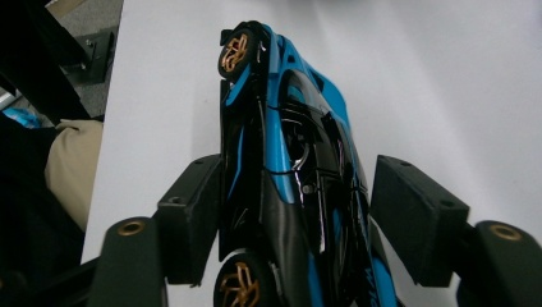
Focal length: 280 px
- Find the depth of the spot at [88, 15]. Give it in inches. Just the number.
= 52.4
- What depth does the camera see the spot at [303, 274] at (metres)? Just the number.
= 0.068
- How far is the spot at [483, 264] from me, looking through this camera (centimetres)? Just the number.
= 5.7
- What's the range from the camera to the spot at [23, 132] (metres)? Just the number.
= 0.269
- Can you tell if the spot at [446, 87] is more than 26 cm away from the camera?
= Nope.
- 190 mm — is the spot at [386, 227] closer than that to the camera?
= Yep.
